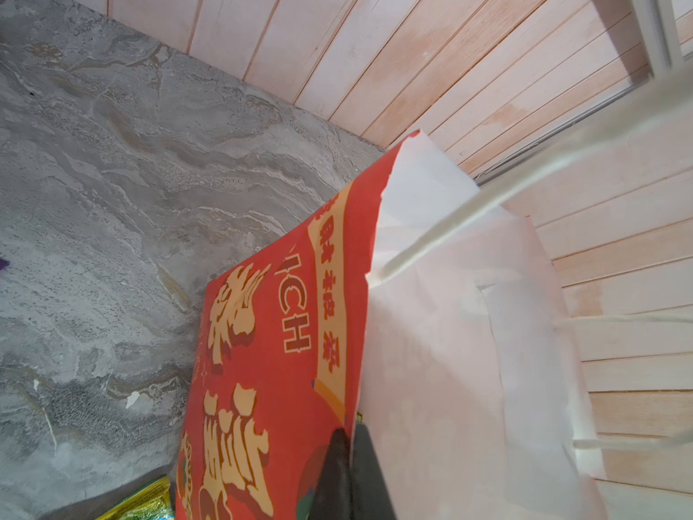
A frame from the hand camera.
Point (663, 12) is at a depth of 0.36 m.
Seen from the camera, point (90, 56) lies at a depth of 0.32 m.
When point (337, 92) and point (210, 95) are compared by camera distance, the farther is point (337, 92).
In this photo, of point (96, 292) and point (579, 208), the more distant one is point (579, 208).
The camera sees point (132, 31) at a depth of 0.35 m.
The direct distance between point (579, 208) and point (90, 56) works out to 0.78 m.
